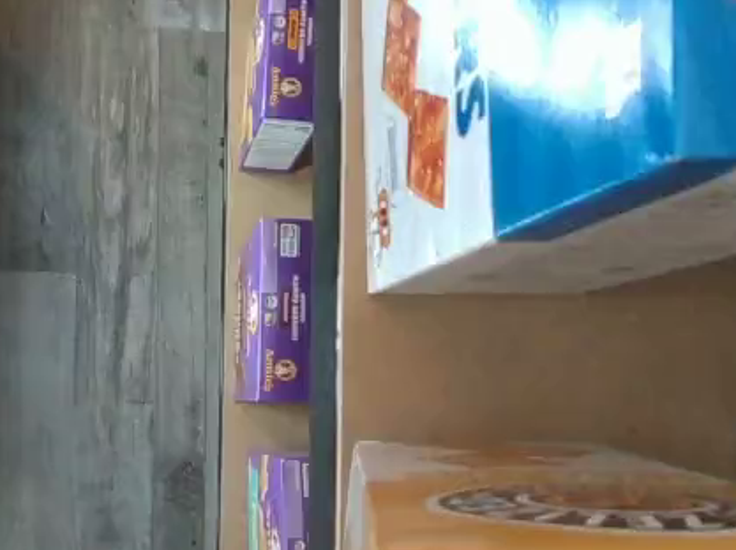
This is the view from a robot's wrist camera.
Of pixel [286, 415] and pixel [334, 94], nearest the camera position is pixel [334, 94].
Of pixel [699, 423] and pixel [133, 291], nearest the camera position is pixel [699, 423].
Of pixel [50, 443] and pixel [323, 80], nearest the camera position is pixel [323, 80].
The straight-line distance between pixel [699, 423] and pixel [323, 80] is 0.18 m.
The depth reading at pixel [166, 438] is 1.02 m.
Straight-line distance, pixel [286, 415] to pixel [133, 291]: 0.20 m.
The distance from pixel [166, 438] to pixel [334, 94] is 0.71 m.
